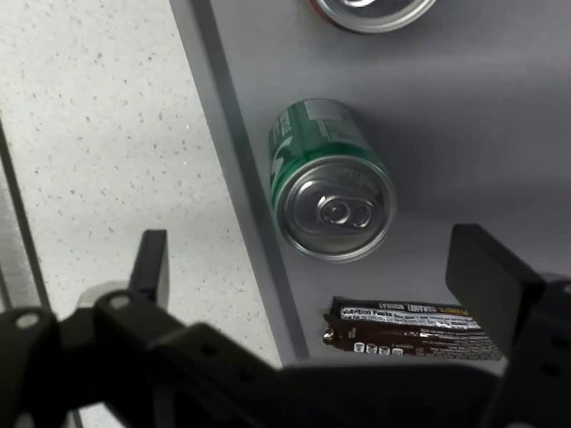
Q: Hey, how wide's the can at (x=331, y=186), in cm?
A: 5.0 centimetres
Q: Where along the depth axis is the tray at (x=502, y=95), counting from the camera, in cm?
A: 31.5 centimetres
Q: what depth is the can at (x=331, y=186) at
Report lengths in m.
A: 0.230 metres
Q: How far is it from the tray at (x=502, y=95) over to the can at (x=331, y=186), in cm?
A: 15.9 centimetres
